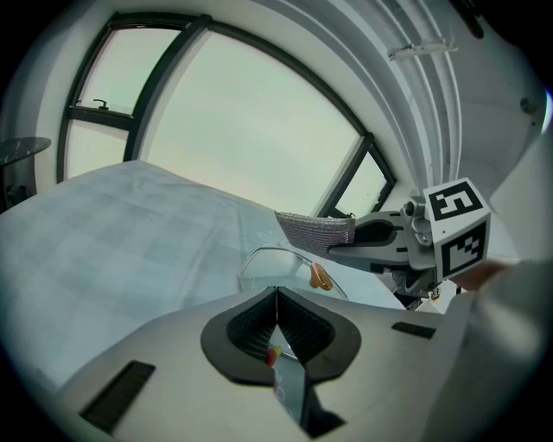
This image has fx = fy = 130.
Let me know the depth of the spot at (176,233).
Options: 12 cm | 17 cm | 24 cm | 8 cm
24 cm
The brown knob at (320,276) is how far from the camera?
Options: 24 cm | 53 cm
24 cm
Where along the depth axis is the spot at (340,223), counting from the camera?
Options: 15 cm | 25 cm | 42 cm
15 cm
Need the closer of the spot at (297,230) and the spot at (191,205) to the camera.
Options: the spot at (297,230) | the spot at (191,205)
the spot at (297,230)
